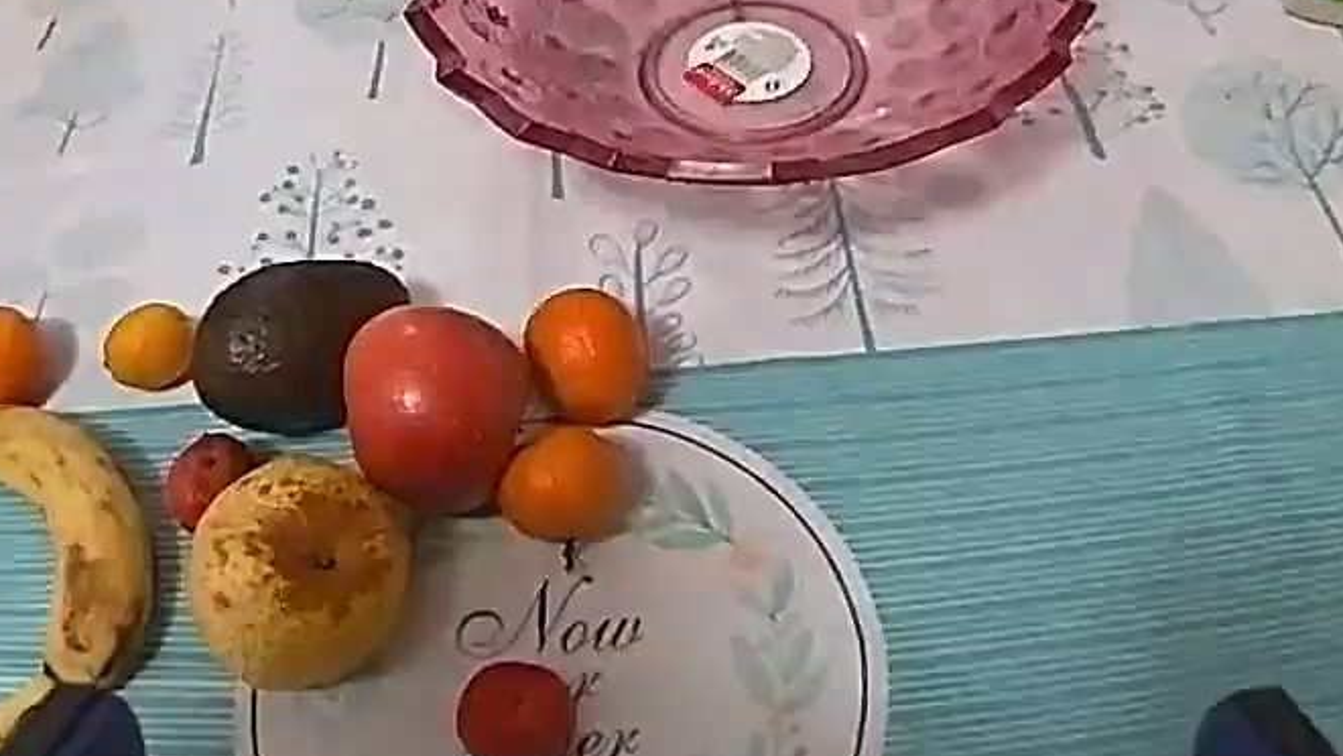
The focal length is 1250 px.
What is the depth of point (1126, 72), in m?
0.522
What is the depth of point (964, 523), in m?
0.394
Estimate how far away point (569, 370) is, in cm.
40.0
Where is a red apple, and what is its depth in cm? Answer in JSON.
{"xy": [433, 376], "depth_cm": 36.8}
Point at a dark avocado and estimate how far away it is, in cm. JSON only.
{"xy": [275, 332], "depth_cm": 39.9}
